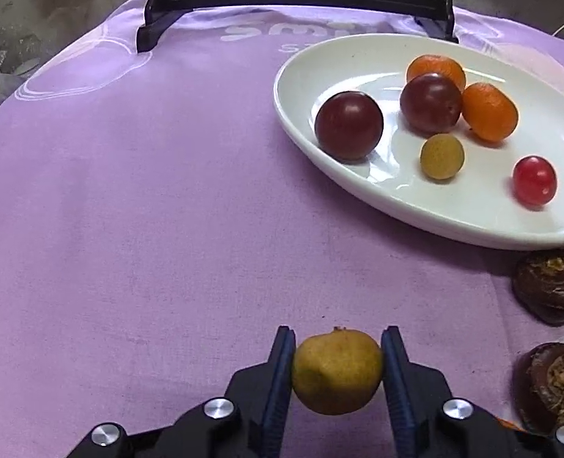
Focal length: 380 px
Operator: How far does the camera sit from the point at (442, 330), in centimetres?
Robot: Around 14.7 cm
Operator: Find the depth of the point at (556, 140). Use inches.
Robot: Around 9.4 in
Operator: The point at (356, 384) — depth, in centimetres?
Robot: Around 9.8 cm
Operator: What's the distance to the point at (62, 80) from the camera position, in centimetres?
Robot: Around 30.4 cm
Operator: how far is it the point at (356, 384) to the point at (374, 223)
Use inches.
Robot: Around 4.1 in
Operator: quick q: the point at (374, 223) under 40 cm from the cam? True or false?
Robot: True
